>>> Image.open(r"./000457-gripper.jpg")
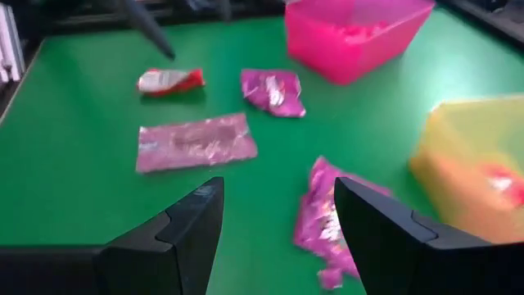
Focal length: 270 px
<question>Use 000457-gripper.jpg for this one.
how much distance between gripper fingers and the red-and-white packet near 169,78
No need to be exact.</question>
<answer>254mm.</answer>
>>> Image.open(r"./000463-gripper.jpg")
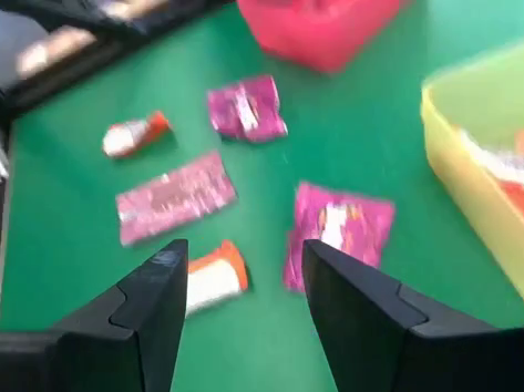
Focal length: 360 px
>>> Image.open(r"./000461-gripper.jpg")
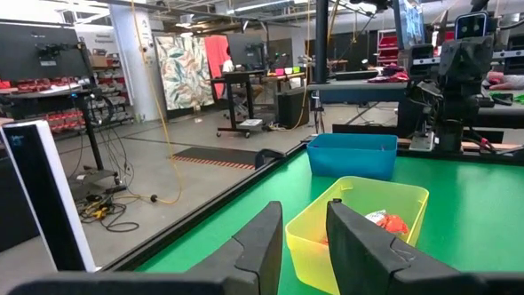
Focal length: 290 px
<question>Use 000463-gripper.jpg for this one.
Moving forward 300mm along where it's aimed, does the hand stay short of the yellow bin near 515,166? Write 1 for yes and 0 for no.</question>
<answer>0</answer>
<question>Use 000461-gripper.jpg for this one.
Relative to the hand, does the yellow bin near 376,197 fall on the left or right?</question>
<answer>Right.</answer>
